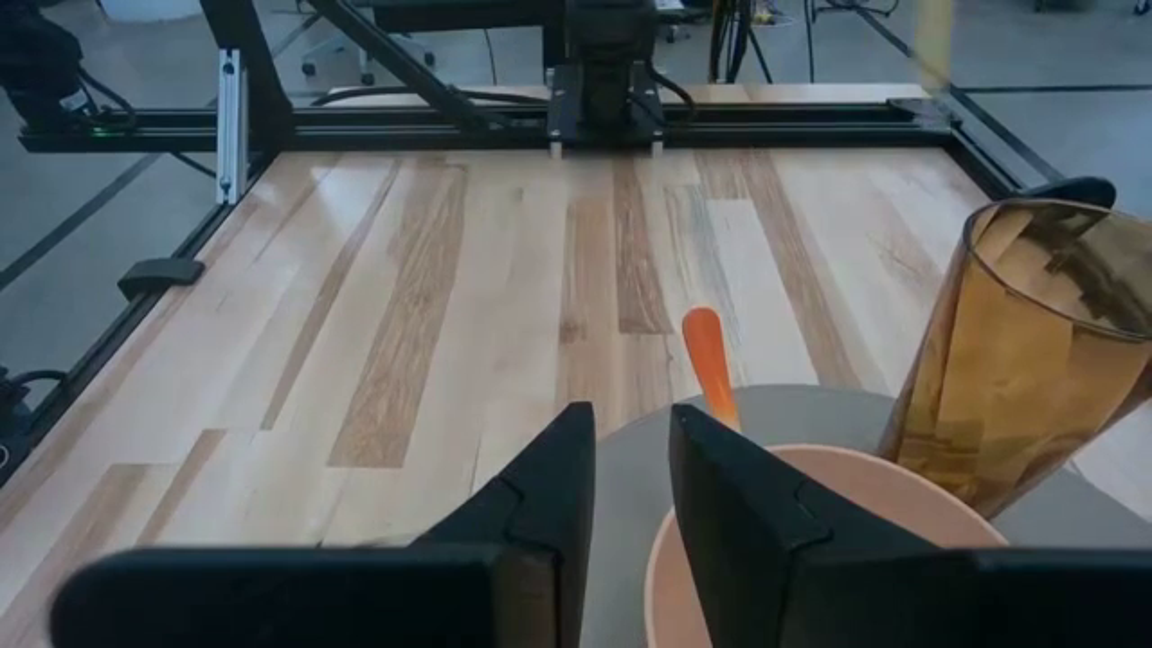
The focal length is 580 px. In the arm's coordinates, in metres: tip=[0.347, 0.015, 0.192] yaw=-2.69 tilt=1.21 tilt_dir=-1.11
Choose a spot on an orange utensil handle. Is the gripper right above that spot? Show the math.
Orange utensil handle: at (708, 366)
Going straight down, the gripper lands: below the picture
Error right in the picture ≈ 0.045 m
Error up in the picture ≈ 0.109 m
Picture right, in the arm's axes = (cos(yaw), sin(yaw)) = (cos(-2.69), sin(-2.69)) = (-0.900, -0.436)
Picture up, in the arm's axes = (-sin(yaw), cos(yaw)) = (0.436, -0.900)
Move = error right × picture right + error up × picture up = 0.045 × (-0.900, -0.436) + 0.109 × (0.436, -0.900) = (0.007, -0.118) m
Target = tip + move = (0.347, 0.015) + (0.007, -0.118) = (0.354, -0.103) m
Length of the move = √(0.007² + (-0.118)²) = 0.118 m
Lined up (within 0.02 m)? 0.118 ≥ 0.02, so no
